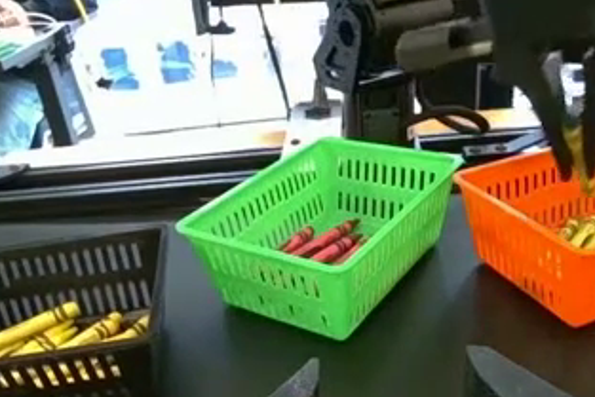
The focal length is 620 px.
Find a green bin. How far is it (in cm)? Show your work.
Location: (379, 183)
Endpoints: (228, 303), (448, 156)
Size in pixels = √((448 - 228)² + (303 - 156)²) = 265 px
Physical size ≈ 16.6 cm
Distance from the camera = focal length × physical size / size in pixels = 620 × 16.6 / 265 = 38.8 cm
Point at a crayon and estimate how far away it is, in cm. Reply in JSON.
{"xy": [37, 323], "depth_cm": 34.5}
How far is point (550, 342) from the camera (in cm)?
31.9
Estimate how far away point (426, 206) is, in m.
0.361
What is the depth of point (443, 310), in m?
0.351
